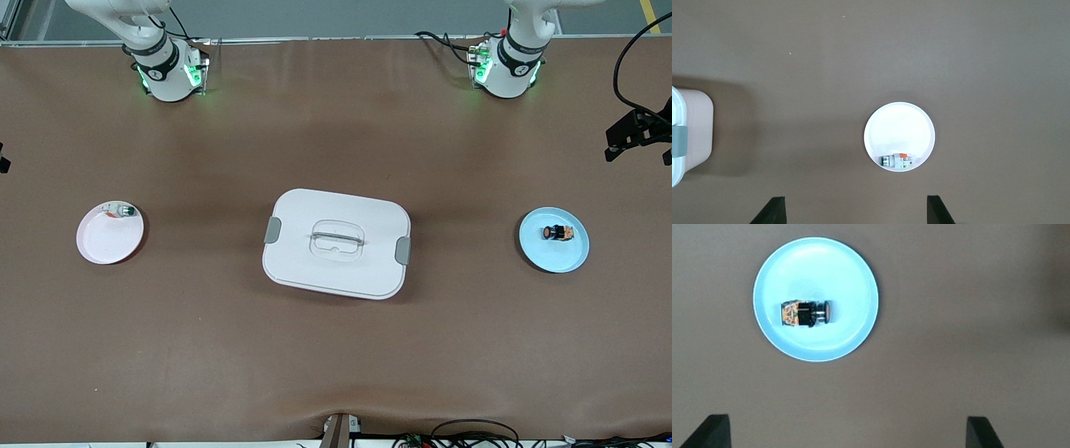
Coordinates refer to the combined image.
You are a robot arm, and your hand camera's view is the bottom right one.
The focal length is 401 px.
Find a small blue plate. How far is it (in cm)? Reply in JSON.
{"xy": [839, 267], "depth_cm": 59.7}
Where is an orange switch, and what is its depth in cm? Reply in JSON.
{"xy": [807, 313], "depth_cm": 57.3}
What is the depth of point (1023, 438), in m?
0.62
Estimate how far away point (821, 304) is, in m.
0.59
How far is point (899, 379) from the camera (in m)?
0.62
